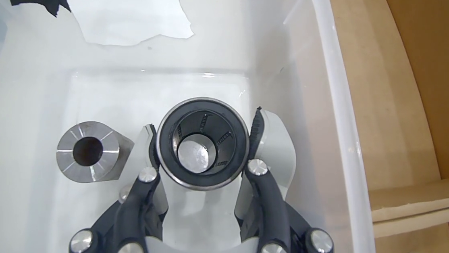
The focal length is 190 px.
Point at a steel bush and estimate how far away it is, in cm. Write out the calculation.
Position in the image: (88, 152)
Endpoints: (79, 182), (104, 124)
Size in the image = √((104 - 79)² + (182 - 124)²) = 63 px
Actual size ≈ 3.7 cm
Depth = focal length · actual size / size in the image = 190 · 3.7 / 63 = 11.2 cm
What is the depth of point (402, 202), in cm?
12.1
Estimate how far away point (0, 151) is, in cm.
11.9
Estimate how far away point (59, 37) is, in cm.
13.7
